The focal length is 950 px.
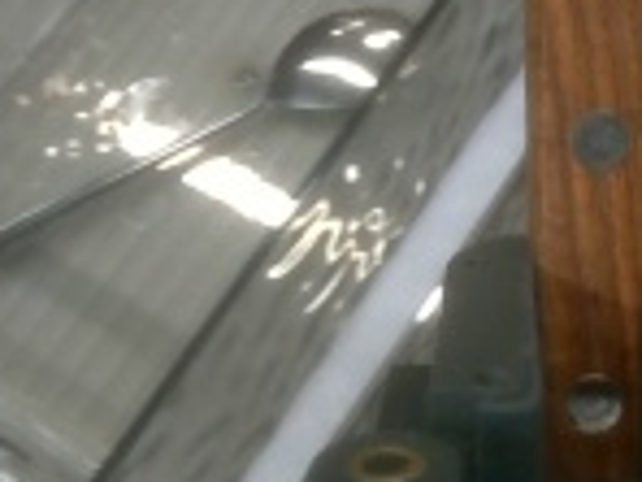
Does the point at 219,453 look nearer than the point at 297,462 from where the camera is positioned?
Yes

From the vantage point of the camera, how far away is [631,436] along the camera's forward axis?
0.081m

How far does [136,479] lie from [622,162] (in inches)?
6.65

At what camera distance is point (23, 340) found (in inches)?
12.12

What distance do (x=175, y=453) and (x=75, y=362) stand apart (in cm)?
8.2

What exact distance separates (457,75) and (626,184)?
19.4 cm

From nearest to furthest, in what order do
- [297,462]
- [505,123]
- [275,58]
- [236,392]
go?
[236,392]
[297,462]
[505,123]
[275,58]

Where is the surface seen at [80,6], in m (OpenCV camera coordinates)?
(-0.081, -0.082, 0.351)

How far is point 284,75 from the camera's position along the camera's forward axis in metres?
0.320

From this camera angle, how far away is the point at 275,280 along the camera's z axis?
0.747 ft

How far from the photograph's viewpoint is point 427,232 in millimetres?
292

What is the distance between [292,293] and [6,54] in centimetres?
15.8

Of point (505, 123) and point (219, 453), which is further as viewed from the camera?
point (505, 123)

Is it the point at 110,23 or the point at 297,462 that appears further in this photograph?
the point at 110,23

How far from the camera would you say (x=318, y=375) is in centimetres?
28.3

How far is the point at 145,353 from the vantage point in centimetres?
29.7

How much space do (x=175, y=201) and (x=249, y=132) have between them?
1.27 inches

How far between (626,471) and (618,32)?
3.9 cm

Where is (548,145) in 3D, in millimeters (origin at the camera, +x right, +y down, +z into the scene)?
(19, -8, 76)

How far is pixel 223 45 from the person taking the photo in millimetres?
332

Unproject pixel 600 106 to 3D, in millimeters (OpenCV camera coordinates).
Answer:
(23, -11, 74)

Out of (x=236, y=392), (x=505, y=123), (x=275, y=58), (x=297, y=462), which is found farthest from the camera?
(x=275, y=58)

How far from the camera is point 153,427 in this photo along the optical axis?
0.700 ft
